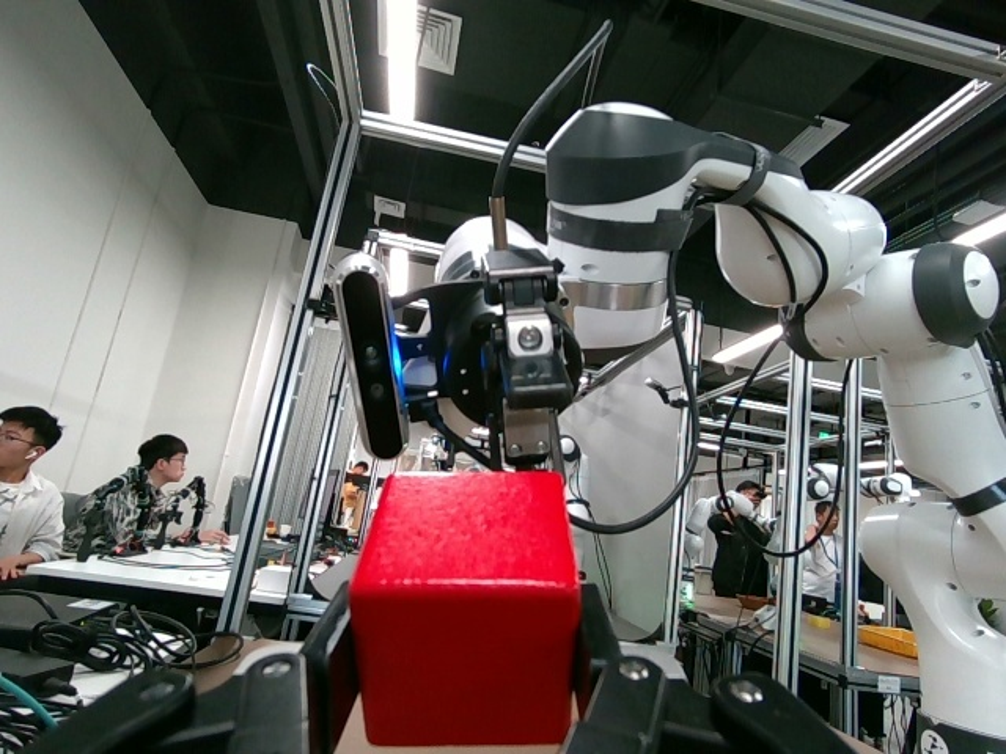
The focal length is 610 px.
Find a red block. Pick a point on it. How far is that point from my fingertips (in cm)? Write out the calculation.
Where the fingertips would meet: at (469, 613), depth ≈ 16.4 cm
Red block: at (466, 588), depth ≈ 12.4 cm
Forward = object depth − fingertip depth = 12.4 − 16.4 = -4.0 cm
Right of the fingertips ≈ 0.2 cm
Down from the fingertips ≈ -2.0 cm
Straight-line distance = √(forward² + right² + down²) = √((-4.0)² + 0.2² + (-2.0)²) = 4.5 cm
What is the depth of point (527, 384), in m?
0.28
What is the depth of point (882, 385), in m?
0.66
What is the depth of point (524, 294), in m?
0.30
